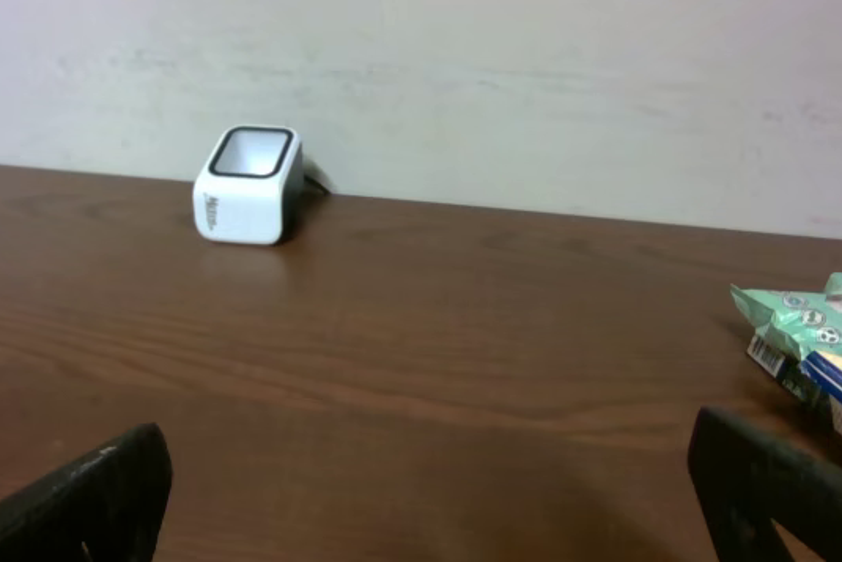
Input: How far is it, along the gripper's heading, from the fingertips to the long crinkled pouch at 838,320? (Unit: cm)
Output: 23.0 centimeters
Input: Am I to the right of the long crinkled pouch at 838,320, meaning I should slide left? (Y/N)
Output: N
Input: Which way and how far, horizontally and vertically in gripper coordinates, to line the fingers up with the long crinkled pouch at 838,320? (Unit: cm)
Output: right by 28.2 centimeters, then down by 9.8 centimeters
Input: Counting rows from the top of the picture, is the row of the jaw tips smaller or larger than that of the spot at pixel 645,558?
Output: smaller
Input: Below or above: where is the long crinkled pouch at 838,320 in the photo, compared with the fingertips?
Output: above
